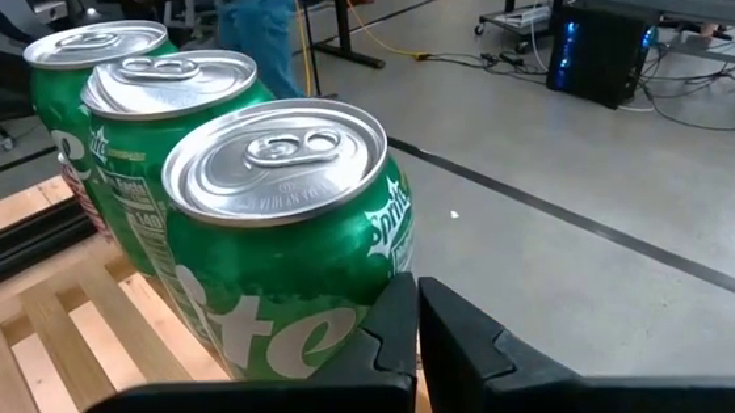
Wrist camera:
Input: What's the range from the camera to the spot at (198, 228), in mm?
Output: 93 mm or so.
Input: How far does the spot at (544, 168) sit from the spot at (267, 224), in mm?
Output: Around 2135 mm, point to point.
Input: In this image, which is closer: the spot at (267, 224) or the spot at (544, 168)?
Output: That's the spot at (267, 224).
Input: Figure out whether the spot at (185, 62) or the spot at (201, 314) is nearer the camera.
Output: The spot at (201, 314) is closer to the camera.
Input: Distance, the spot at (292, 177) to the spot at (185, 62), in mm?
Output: That's roughly 82 mm.
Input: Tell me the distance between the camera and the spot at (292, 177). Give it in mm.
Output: The camera is 97 mm from the spot at (292, 177).
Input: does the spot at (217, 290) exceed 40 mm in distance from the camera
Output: yes
